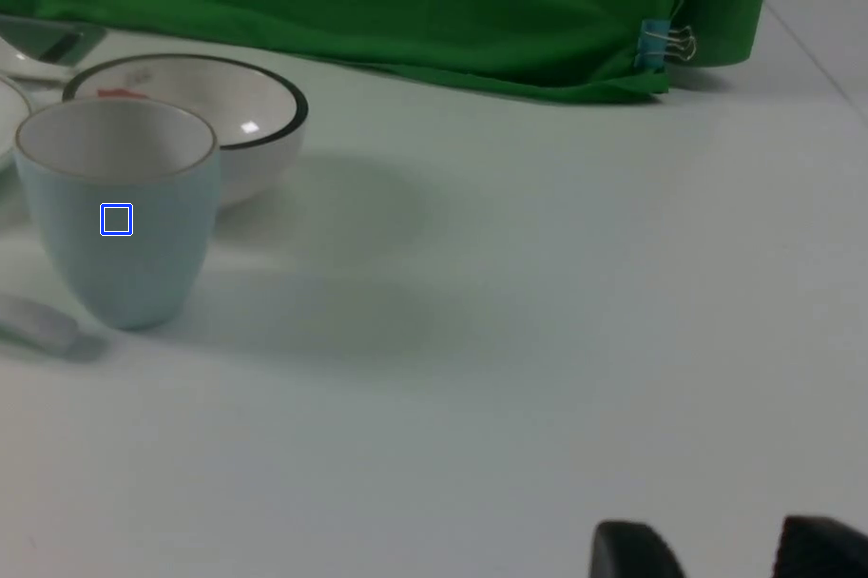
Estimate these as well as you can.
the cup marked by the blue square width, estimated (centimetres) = 6.8
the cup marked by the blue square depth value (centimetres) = 30.7
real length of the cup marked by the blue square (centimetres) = 9.6
